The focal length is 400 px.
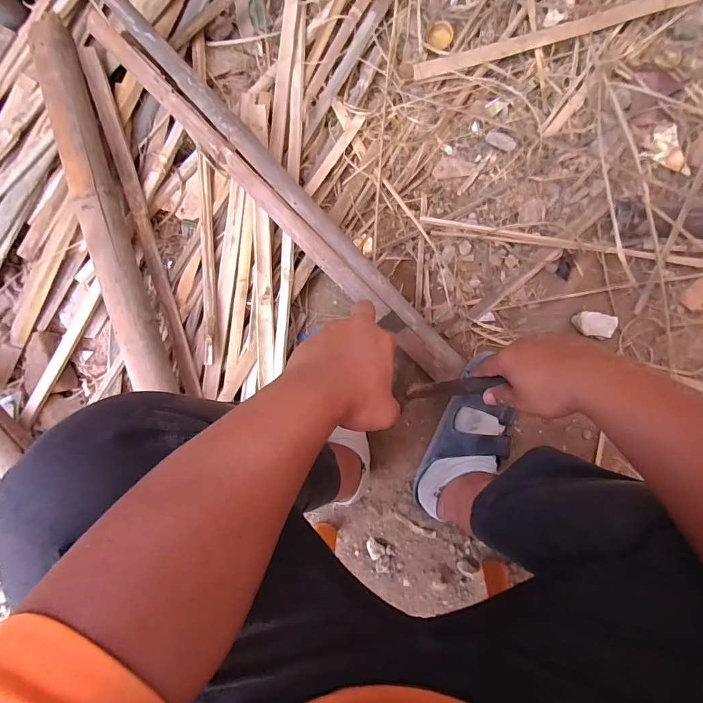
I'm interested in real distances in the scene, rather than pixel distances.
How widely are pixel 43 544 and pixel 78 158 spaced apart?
1.669 ft

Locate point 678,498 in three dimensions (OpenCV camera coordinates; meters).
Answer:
(0.218, 0.098, 0.266)

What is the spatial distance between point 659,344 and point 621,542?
40.9 centimetres

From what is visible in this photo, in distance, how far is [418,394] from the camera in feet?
1.69

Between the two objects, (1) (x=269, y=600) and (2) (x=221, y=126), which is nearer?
(1) (x=269, y=600)

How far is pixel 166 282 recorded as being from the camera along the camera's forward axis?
62.4 cm

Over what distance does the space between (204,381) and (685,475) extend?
0.60 meters

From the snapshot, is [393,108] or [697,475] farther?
[393,108]

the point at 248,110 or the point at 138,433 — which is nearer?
the point at 138,433

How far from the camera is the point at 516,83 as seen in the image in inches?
23.38

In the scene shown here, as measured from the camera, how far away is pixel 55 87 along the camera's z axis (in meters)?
0.53

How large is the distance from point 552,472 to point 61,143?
0.76m

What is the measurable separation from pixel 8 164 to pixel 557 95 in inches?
32.79

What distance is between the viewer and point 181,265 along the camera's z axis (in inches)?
24.99

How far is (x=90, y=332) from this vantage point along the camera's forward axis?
0.65 metres

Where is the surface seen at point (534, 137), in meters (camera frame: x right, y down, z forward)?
(0.275, -0.323, 0.587)

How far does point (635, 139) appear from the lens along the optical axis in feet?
1.91

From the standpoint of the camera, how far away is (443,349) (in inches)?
23.67

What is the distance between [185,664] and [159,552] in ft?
0.20

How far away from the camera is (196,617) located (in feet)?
0.69

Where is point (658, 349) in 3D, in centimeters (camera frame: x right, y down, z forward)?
(47.8, -0.3, 61.3)

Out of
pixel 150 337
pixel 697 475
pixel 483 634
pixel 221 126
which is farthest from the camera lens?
pixel 150 337

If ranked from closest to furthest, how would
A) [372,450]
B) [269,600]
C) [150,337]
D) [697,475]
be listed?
[697,475]
[269,600]
[150,337]
[372,450]
